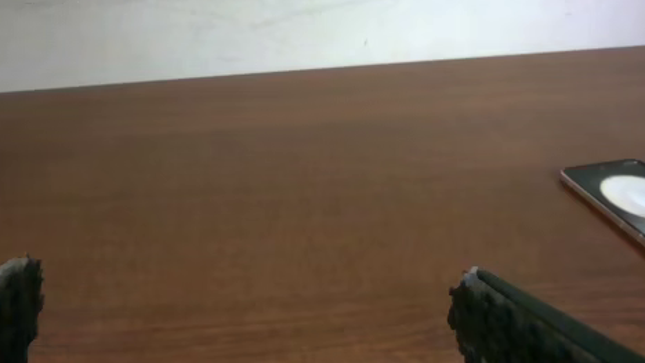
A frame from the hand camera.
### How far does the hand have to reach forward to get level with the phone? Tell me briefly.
Something like 20.7 cm.

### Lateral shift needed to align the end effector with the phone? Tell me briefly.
29.2 cm to the right.

